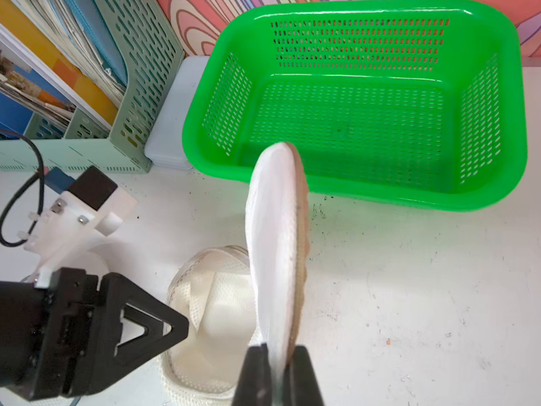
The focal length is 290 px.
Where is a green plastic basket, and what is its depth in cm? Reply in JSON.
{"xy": [386, 85], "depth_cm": 45.2}
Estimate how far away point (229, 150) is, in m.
0.444
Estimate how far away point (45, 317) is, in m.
0.179
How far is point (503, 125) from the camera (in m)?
0.304
